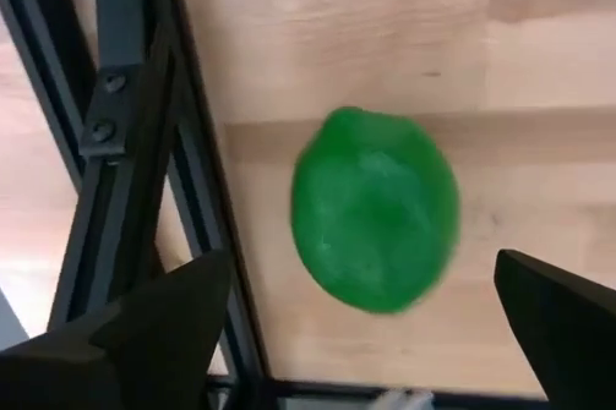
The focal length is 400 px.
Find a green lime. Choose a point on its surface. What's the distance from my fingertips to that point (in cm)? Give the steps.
Where the fingertips would meet: pixel (363, 262), depth: about 11.0 cm
Green lime: pixel (375, 208), depth: about 13.6 cm
Ahead = object depth - fingertip depth = 13.6 - 11.0 = 2.6 cm
Right of the fingertips: about 0.7 cm
Down from the fingertips: about -1.4 cm
Distance = sqrt(ahead^2 + right^2 + down^2) = sqrt(2.6^2 + 0.7^2 + (-1.4)^2) = 3.0 cm
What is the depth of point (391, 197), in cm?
13.4
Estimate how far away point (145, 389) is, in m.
0.065
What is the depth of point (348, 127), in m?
0.142
